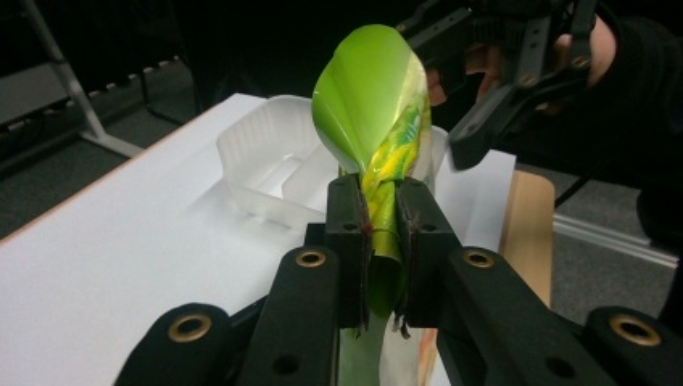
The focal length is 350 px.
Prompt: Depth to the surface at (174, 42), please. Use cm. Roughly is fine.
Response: 146 centimeters

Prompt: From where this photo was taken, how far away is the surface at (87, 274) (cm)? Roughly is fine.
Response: 36 centimeters

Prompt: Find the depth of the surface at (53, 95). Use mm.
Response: 1486 millimeters

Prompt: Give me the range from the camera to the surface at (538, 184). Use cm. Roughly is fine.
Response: 49 centimeters

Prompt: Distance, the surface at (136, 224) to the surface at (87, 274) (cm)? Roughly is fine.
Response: 7 centimeters

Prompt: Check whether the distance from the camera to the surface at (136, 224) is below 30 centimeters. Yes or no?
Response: no

